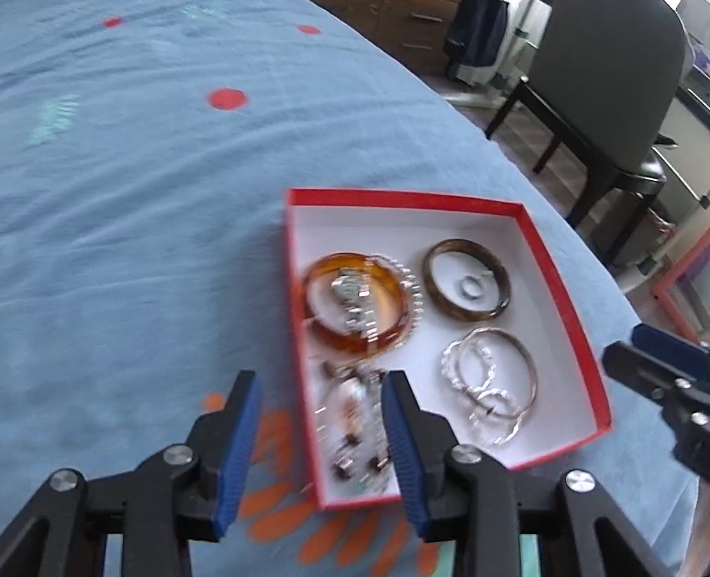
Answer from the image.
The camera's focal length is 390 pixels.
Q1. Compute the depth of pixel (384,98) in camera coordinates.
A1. approximately 446 millimeters

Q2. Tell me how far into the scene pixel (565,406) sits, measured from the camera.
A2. approximately 256 millimeters

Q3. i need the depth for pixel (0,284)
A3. approximately 196 millimeters

